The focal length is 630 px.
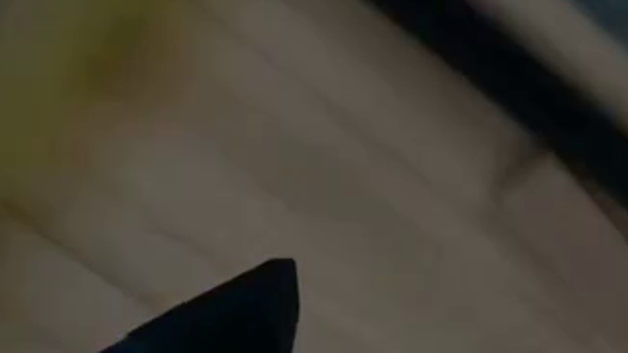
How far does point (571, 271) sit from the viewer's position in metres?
0.201

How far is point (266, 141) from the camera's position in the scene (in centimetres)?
22.2

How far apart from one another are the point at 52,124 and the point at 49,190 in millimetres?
24

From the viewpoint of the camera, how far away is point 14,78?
0.213 metres

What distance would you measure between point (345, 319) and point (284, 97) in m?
0.081

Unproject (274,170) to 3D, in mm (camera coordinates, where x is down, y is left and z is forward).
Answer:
(-2, 12, 223)

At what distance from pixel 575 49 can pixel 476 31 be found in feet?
0.118

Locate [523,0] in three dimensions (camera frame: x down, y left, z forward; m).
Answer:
(-0.058, -0.068, 0.197)

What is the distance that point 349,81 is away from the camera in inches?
8.45

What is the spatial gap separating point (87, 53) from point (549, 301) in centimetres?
17.6

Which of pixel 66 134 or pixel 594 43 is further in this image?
pixel 66 134

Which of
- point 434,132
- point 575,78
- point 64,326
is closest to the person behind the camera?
point 575,78

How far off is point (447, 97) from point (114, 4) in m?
0.110

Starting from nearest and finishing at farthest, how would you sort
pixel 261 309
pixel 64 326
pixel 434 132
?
pixel 261 309
pixel 434 132
pixel 64 326

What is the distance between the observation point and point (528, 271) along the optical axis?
215mm

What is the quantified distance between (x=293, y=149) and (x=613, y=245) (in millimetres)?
114

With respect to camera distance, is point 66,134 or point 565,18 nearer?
point 565,18

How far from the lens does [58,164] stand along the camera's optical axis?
0.232m

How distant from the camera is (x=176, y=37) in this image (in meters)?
0.220

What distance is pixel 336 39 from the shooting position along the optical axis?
213mm

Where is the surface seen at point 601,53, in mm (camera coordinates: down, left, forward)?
(-42, -98, 200)

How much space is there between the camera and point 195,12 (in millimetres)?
218

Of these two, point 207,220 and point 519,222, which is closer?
point 519,222
